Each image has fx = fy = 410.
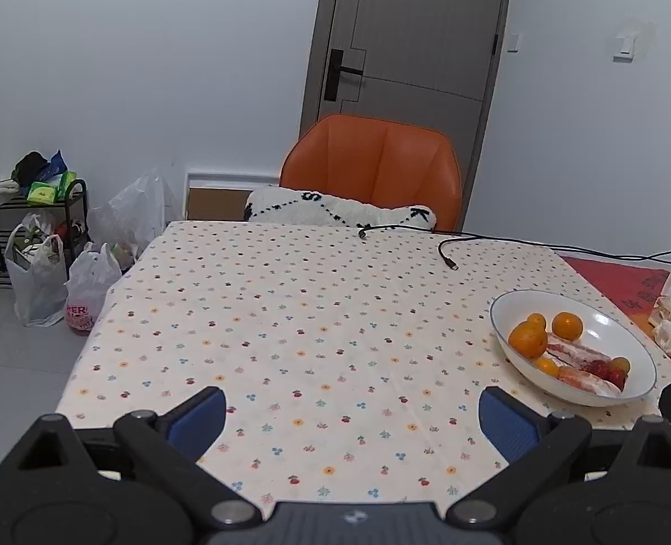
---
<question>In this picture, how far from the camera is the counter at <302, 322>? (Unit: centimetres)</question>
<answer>It's about 42.3 centimetres away.</answer>
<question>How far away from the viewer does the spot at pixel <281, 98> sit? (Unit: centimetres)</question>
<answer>The depth is 169.9 centimetres.</answer>
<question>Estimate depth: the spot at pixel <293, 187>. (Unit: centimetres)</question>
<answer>I'd say 107.0 centimetres.</answer>
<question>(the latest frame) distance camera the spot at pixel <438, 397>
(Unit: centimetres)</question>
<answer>34.0 centimetres, roughly.</answer>
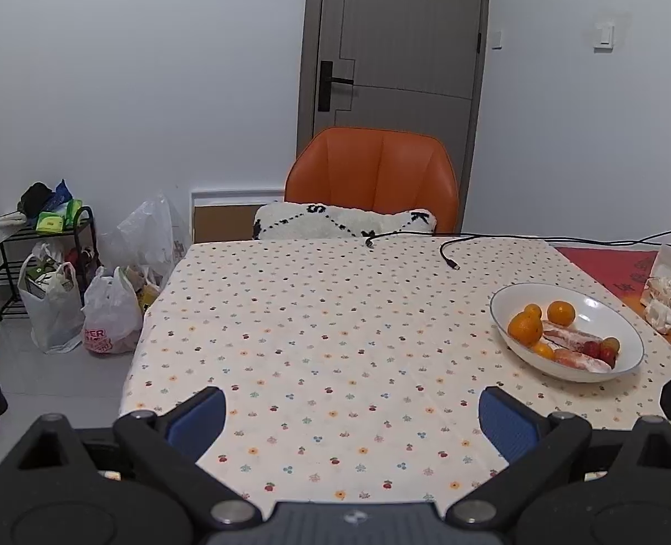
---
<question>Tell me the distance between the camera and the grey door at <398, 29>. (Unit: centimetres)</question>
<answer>The depth is 167.1 centimetres.</answer>
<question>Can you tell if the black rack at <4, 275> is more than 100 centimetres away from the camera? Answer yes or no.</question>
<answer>yes</answer>
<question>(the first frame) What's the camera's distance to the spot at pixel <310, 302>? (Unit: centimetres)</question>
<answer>Roughly 46.0 centimetres.</answer>
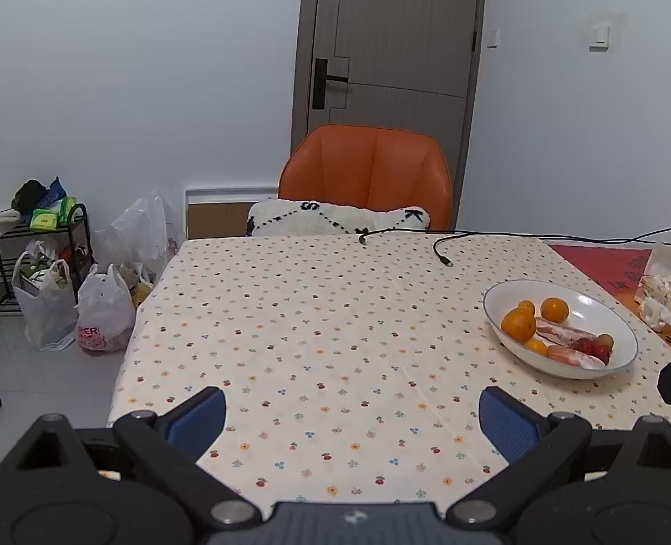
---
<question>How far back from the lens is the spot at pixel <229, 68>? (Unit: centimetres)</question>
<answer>I'd estimate 163.3 centimetres.</answer>
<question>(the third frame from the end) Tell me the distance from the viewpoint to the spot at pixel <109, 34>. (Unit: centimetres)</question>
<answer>Around 140.6 centimetres.</answer>
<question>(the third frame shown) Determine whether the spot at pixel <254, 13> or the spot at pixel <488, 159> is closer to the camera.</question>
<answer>The spot at pixel <254, 13>, it seems.</answer>
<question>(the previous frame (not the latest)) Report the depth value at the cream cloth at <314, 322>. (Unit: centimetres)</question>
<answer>The depth is 49.0 centimetres.</answer>
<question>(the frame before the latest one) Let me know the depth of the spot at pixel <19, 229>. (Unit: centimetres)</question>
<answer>Somewhere near 151.9 centimetres.</answer>
